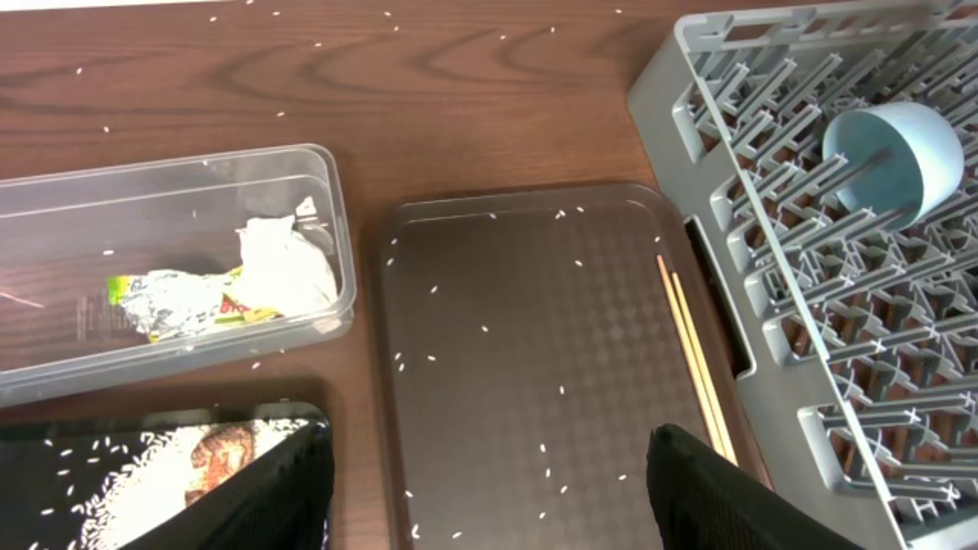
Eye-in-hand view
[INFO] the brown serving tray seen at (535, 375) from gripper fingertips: 0.33 metres
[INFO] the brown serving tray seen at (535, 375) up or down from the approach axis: down
